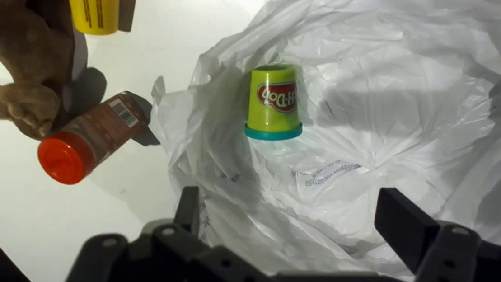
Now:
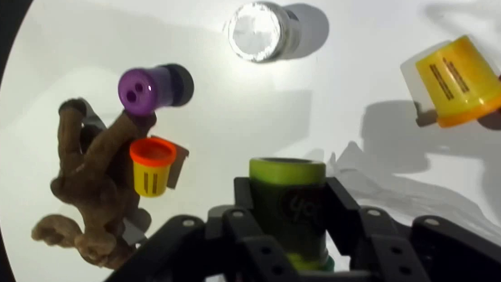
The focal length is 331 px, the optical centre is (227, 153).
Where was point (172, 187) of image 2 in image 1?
[127, 30]
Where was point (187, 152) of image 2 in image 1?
out of view
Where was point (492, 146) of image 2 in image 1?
out of view
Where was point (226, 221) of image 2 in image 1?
on the gripper
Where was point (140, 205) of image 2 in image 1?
[89, 63]
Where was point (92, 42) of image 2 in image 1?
out of view
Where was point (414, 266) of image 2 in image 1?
on the gripper
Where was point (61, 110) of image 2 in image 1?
out of view
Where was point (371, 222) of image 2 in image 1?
on the gripper
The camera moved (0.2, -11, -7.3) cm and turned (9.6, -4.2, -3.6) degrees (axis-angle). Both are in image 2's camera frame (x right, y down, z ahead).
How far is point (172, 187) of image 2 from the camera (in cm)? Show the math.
Match in image 1: (127, 30)
Lens distortion: small
With the camera's turn undone = (127, 30) rotated by (-9.6, 4.2, 3.6) degrees = (163, 87)
Parallax in y = 87 - 187 = -100 px
Pixels from centre = 87 - 153 = -66 px
Depth = (focal length * move down - pixels from centre * move ahead) / parallax = (331 * (-11) - (-66) * (-7.3)) / (-100) = (-3641 - 481.8) / (-100) = -4122.8 / (-100) = 41.2 cm
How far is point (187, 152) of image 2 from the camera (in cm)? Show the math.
Match in image 1: out of view, so can't triangulate
Depth by eye ≈ 38.7 cm
